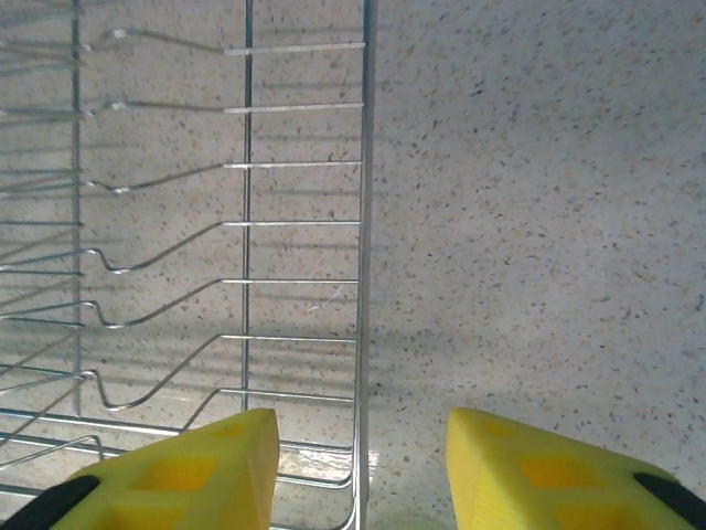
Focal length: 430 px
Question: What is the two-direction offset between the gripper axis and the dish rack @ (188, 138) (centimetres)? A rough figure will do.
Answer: It's 10 centimetres left and 3 centimetres up.

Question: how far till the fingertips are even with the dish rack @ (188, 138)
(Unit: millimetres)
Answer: Approx. 204 millimetres.

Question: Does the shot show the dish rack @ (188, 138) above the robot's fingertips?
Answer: Yes.

